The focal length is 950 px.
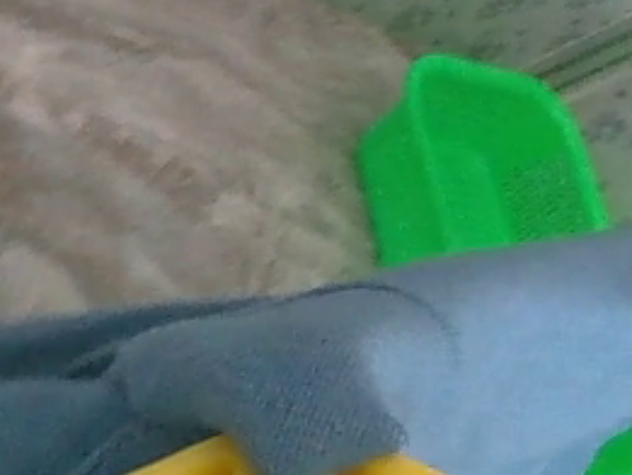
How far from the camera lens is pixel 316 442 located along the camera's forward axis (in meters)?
0.08

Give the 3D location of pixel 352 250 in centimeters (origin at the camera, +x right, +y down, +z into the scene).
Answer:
(3.0, 1.0, 80.7)

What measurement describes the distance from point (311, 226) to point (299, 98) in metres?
0.12

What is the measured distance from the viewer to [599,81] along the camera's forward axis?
1.01 m

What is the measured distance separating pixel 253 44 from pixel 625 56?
418mm

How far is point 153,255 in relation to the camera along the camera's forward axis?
658mm

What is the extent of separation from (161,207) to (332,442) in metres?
0.60

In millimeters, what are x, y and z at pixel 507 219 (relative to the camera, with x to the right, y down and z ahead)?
(194, -20, 983)

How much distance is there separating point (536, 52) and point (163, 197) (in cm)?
50.6

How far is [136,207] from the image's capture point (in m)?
0.66

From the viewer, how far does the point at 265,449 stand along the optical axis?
8.3 centimetres

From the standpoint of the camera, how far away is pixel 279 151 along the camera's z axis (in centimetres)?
77.9

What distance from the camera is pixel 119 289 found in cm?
63.0

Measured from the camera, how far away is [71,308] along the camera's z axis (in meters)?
0.60

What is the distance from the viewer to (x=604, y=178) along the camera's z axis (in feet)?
3.25

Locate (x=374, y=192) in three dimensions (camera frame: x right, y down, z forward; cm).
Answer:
(5.0, -4.0, 83.2)
